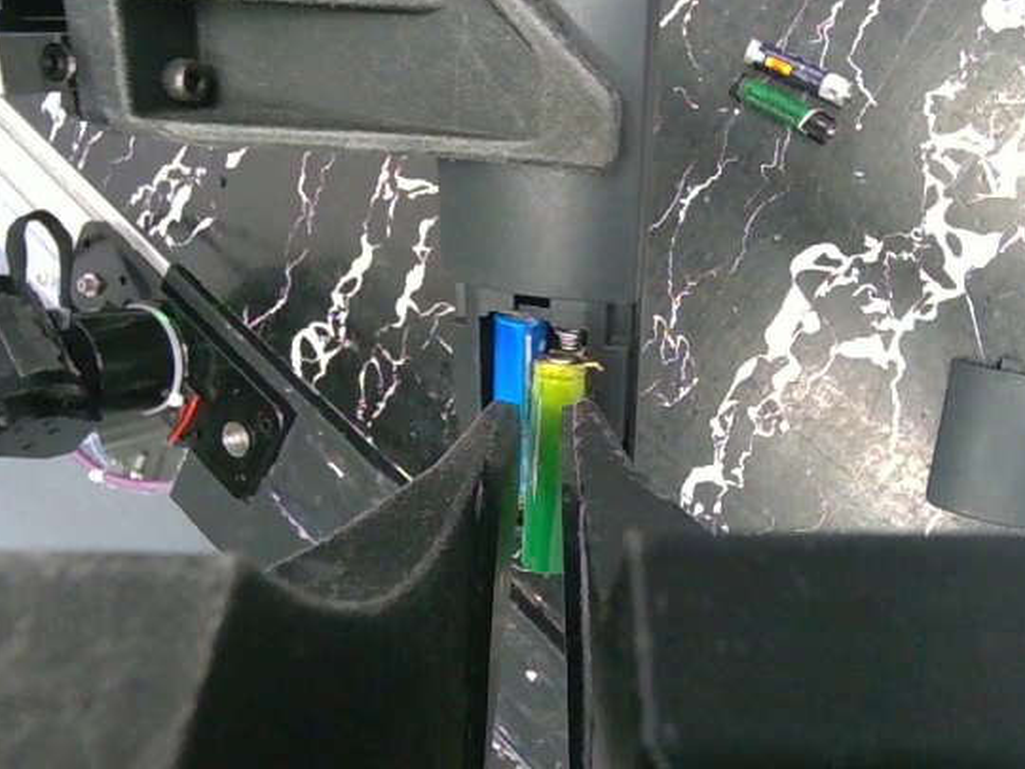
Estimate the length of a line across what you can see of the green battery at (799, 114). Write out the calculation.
True size ≈ 4.3 cm
Endpoints: (735, 79), (834, 133)
Apparent size = √((834 − 735)² + (133 − 79)²) = 113 px
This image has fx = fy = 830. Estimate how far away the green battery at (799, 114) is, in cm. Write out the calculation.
Distance = focal length × true size ÷ apparent size = 830 × 4.3 ÷ 113 = 31.6 cm
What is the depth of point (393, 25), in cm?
13.0
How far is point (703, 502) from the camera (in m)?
0.353
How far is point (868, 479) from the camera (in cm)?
32.1
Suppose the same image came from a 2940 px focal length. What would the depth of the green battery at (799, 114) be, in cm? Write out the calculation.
Distance = focal length × true size ÷ apparent size = 2940 × 4.3 ÷ 113 = 111.9 cm
